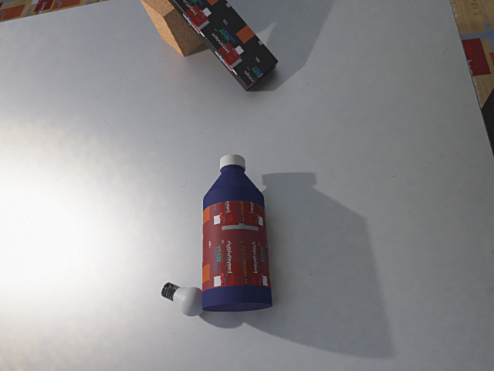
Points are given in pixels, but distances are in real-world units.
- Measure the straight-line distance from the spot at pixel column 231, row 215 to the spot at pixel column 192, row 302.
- Roughly 0.100m.
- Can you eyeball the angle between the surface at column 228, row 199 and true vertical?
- Roughly 83°.
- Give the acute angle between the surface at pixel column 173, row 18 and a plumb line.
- Roughly 0°.
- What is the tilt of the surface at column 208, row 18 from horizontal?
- Roughly 29°.
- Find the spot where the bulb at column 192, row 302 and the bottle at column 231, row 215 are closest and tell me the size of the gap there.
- Roughly 0.008m.
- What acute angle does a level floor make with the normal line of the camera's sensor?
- Roughly 61°.
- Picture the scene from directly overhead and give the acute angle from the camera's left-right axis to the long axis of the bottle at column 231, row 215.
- Roughly 87°.
